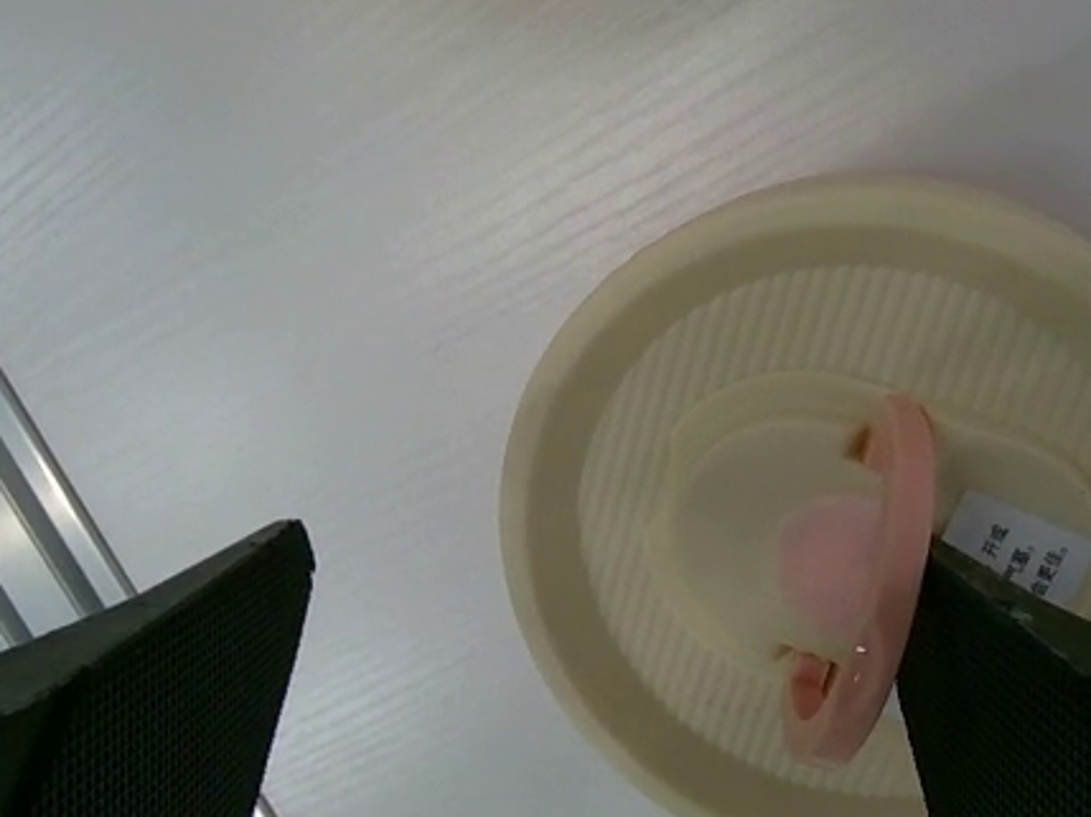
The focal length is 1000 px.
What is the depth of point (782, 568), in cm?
15.9
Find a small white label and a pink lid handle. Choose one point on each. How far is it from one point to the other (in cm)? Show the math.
Small white label: pixel (1038, 556), depth ≈ 14.5 cm
Pink lid handle: pixel (853, 556), depth ≈ 15.3 cm
Offset in the image plane ≈ 2.5 cm
Depth offset = 15.3 - 14.5 = 0.8 cm
Total distance = sqrt(offset in the image plane^2 + depth offset^2) = sqrt(2.5^2 + 0.8^2) = 2.6 cm
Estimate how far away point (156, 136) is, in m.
0.24
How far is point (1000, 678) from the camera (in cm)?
10.3
